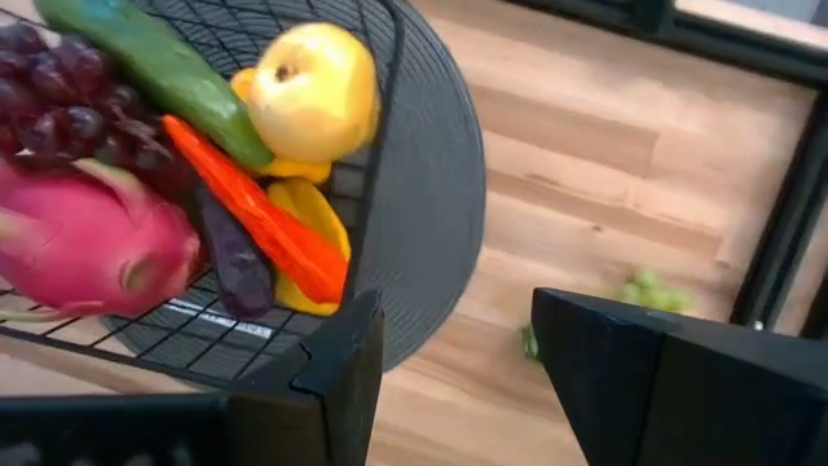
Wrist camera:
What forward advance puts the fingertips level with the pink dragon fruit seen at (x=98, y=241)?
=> 11.5 cm
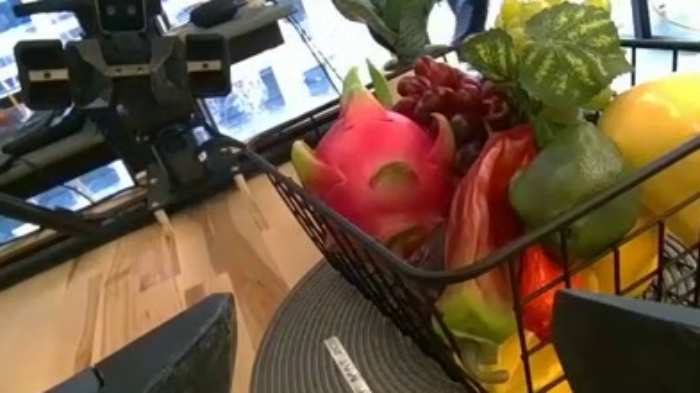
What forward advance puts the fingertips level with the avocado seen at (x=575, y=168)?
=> 14.7 cm
